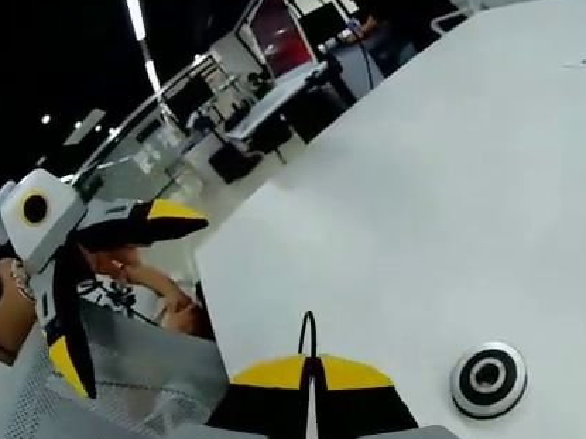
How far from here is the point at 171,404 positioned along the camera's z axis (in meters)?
0.223

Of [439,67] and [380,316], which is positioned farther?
[439,67]

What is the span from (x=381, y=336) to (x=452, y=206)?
13.2cm

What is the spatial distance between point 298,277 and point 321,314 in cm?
6.5

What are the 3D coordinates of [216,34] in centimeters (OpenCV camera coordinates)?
(-131.6, -303.2, 415.5)

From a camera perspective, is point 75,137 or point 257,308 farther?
point 75,137

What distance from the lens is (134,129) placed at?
429.2cm

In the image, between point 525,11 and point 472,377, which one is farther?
point 525,11

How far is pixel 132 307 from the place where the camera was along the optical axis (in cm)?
69.1

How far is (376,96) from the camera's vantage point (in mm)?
610

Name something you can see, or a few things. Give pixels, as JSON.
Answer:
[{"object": "ring", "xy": [309, 335]}]

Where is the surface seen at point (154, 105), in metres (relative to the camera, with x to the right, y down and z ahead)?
(-2.305, -1.845, 4.293)

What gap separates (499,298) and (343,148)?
379 millimetres

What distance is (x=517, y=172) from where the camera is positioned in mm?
212

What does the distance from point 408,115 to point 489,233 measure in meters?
0.303

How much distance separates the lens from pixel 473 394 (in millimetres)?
111

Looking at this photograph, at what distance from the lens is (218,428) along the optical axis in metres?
0.058

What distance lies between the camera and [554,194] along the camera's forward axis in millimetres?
170
